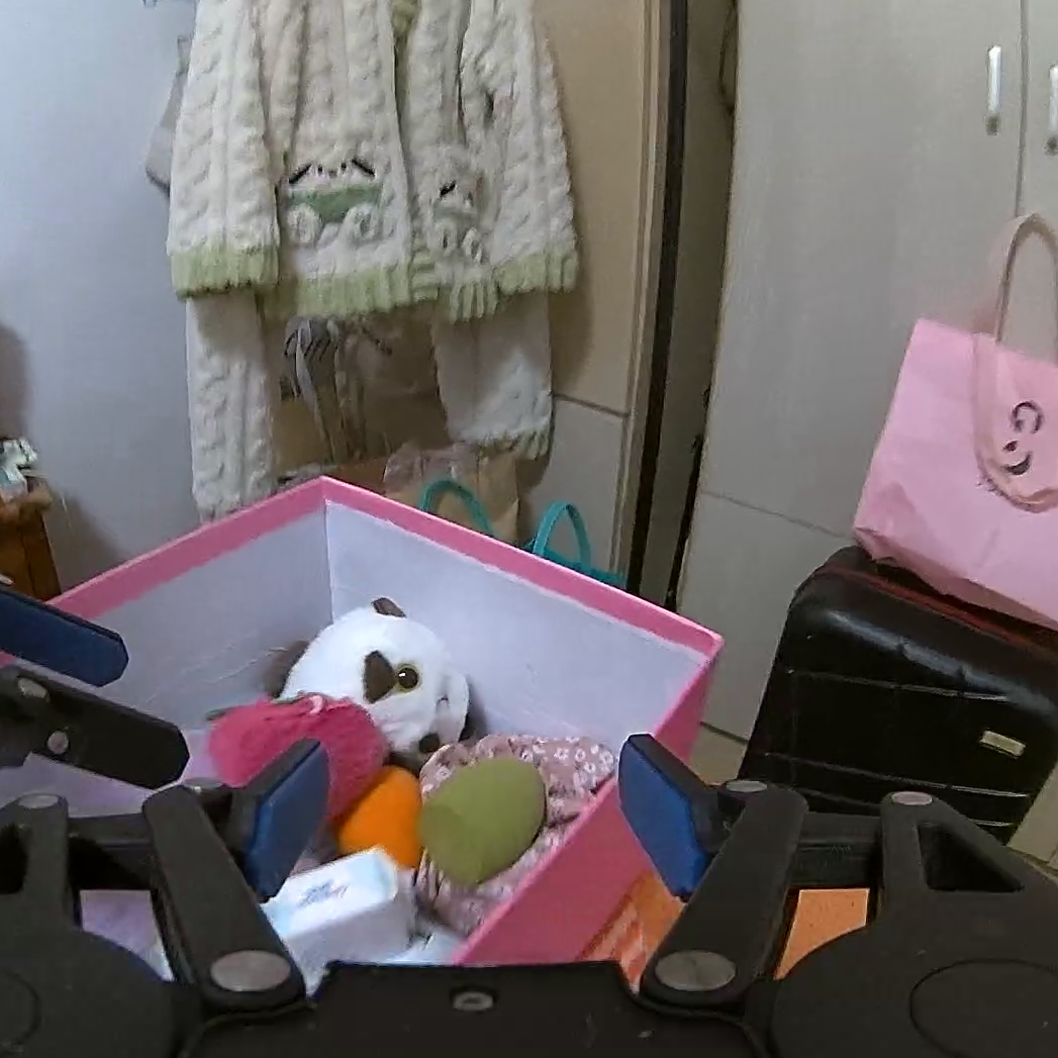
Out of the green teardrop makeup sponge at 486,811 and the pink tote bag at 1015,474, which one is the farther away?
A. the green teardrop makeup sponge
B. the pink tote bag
B. the pink tote bag
